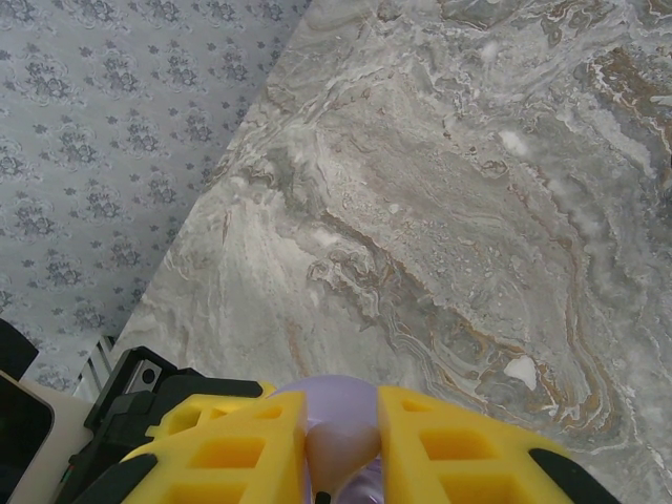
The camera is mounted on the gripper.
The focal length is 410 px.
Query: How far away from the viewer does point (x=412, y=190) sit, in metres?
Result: 0.376 metres.
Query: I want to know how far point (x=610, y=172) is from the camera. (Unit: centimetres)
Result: Maybe 27.5 centimetres.
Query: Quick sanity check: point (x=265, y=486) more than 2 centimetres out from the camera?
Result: Yes.
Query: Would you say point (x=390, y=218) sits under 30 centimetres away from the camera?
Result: No.
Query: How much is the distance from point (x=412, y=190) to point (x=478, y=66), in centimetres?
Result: roughly 13.3 centimetres
